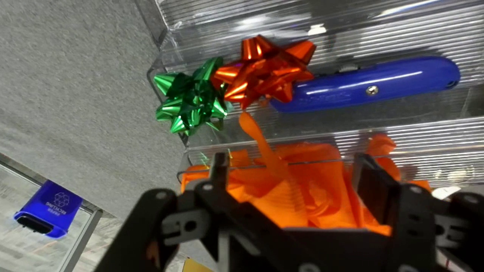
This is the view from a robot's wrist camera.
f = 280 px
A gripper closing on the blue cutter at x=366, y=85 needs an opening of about 25 mm.
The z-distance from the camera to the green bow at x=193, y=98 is 207 mm.
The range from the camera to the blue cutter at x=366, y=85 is 198 mm.
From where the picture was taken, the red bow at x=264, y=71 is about 191 mm away.
